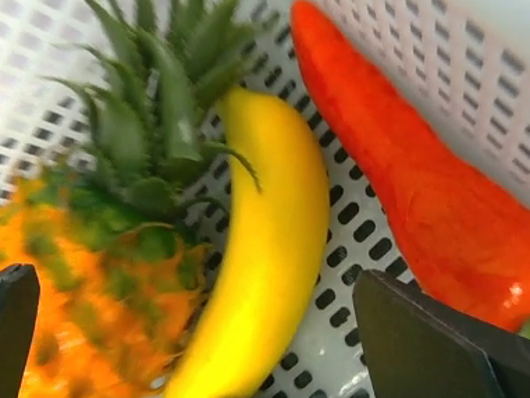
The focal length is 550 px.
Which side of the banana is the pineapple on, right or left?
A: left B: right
A
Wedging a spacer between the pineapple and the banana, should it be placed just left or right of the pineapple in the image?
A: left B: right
B
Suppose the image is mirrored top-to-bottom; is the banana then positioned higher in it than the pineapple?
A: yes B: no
A
